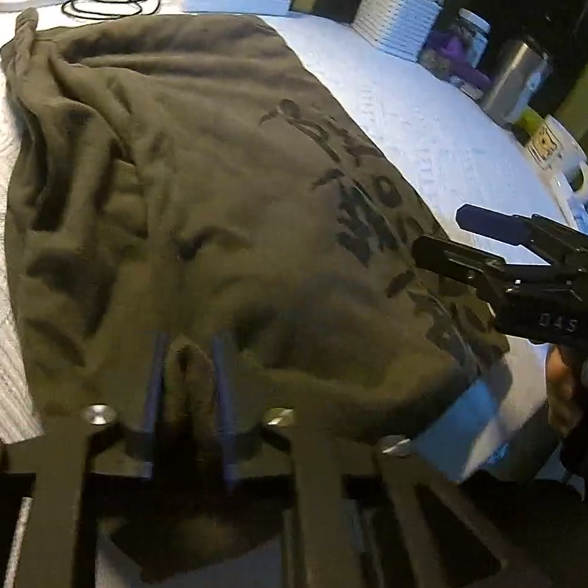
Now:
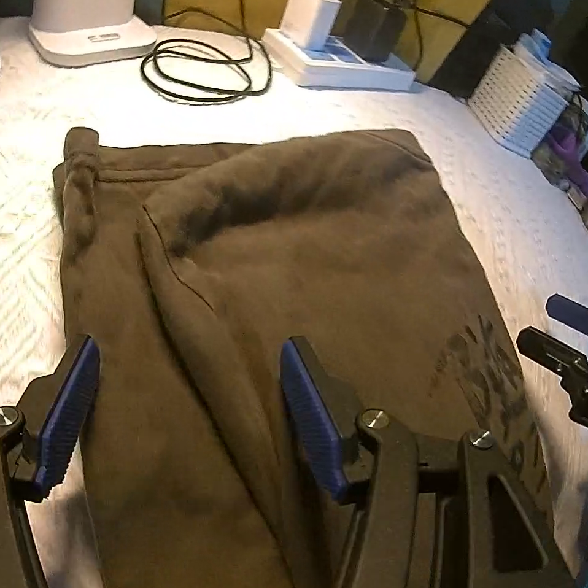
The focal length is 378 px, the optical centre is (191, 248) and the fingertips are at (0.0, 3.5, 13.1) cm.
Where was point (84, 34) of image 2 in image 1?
out of view
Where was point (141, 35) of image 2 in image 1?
out of view
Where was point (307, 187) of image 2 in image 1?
[163, 37]
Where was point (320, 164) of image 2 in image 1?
[173, 26]
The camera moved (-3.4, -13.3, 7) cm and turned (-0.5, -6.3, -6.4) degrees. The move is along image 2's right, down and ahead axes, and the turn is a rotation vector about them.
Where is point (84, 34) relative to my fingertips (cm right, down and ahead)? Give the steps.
Match in image 1: out of view, so can't triangulate
Depth: about 26.3 cm
Right of the camera: about -8.7 cm
Down from the camera: about -17.5 cm
Offset = (right, down, depth) - fingertips = (-8.7, -17.5, 26.3) - (0.0, 3.5, 13.1) = (-8.7, -21.0, 13.2) cm
Would the fingertips close on that exact spot? no
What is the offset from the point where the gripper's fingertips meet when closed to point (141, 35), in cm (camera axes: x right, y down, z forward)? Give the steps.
Match in image 1: out of view, so can't triangulate
Depth: about 27.8 cm
Right of the camera: about -4.2 cm
Down from the camera: about -17.8 cm
Offset = (right, down, depth) - fingertips = (-4.2, -17.8, 27.8) - (0.0, 3.5, 13.1) = (-4.2, -21.3, 14.7) cm
Would the fingertips close on that exact spot? no
